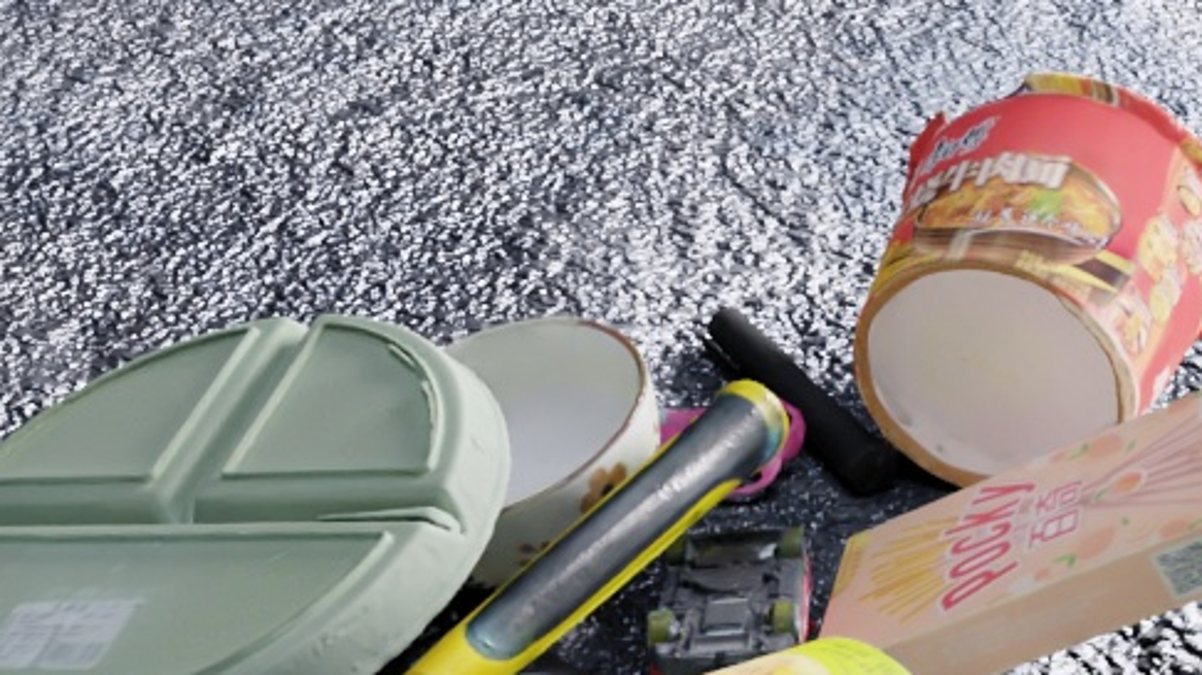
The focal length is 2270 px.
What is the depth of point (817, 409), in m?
0.892
